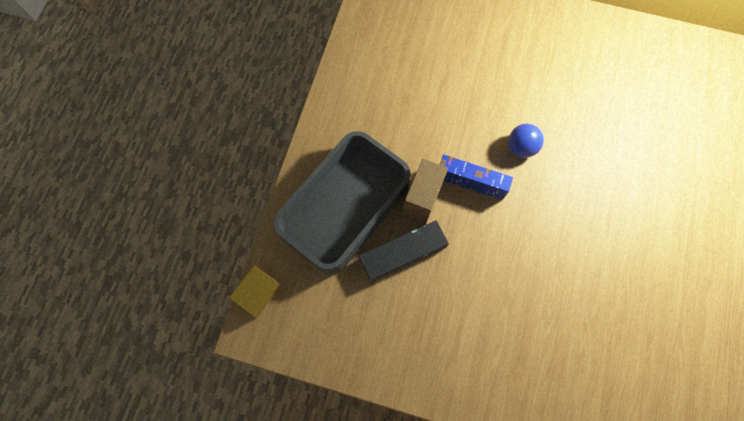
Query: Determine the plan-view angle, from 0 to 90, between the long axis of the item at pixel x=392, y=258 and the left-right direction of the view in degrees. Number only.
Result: 25
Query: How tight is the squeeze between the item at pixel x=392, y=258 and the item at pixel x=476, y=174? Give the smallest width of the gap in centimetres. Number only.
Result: 7.7
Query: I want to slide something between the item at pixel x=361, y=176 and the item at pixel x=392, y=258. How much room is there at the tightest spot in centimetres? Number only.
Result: 0.9
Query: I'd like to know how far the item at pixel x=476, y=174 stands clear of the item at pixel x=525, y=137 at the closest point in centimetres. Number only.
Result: 4.8
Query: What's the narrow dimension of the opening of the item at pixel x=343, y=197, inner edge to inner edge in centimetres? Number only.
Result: 11.4
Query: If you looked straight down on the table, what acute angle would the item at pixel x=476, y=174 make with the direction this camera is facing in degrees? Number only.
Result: 68
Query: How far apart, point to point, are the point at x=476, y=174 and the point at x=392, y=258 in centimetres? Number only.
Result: 19.0
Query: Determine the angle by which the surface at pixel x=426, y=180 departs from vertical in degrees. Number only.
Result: 90
